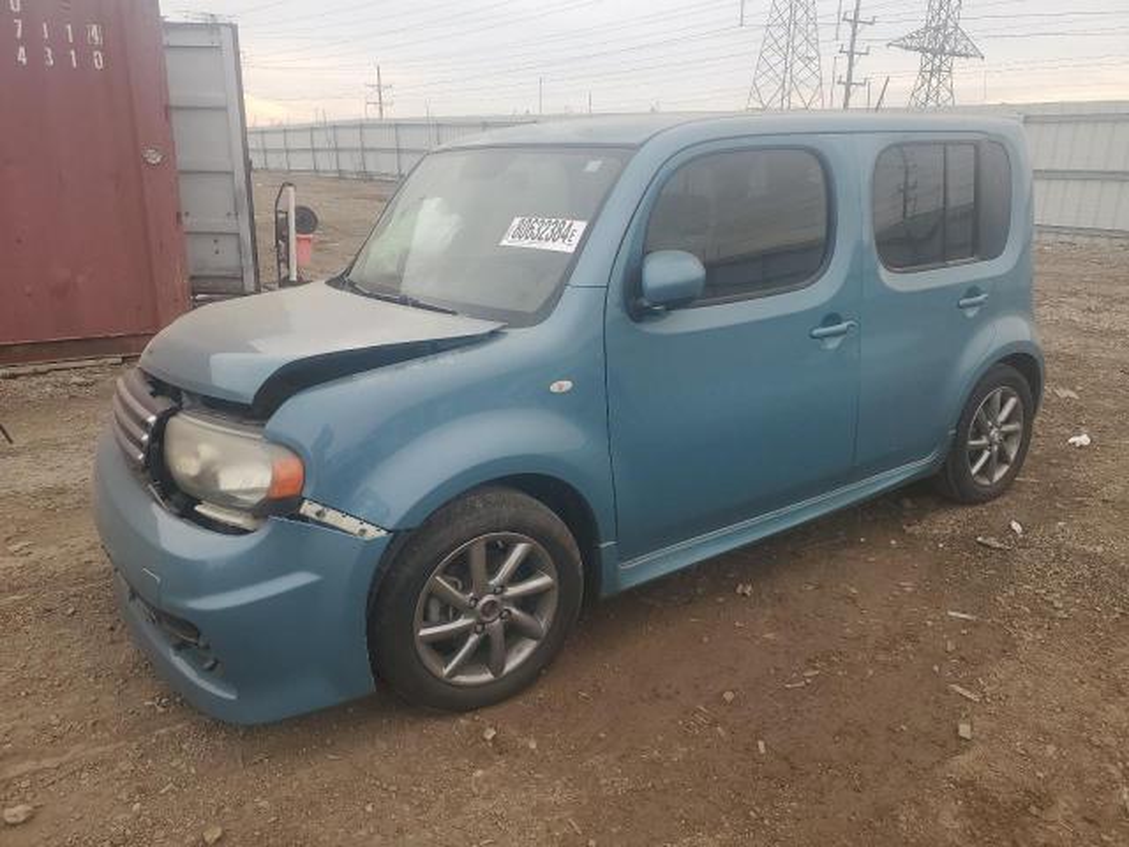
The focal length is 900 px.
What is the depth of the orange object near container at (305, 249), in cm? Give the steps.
Edge pixels: (305, 233), (302, 268)
Actual size ≈ 30.7 cm
Apparent size = √((305 - 302)² + (268 - 233)²) = 35 px
Distance from the camera = focal length × actual size / apparent size = 900 × 30.7 / 35 = 789.4 cm
